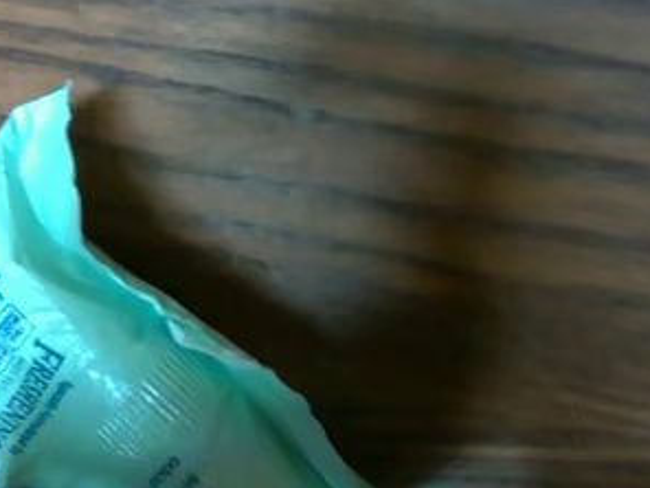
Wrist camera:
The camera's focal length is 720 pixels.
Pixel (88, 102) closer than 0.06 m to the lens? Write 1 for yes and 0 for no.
0
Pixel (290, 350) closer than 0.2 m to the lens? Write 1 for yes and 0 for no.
1
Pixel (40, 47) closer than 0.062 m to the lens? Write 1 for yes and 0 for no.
0
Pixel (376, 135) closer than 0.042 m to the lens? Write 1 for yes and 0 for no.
0
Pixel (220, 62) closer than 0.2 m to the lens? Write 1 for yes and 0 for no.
1
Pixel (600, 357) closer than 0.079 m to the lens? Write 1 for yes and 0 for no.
0
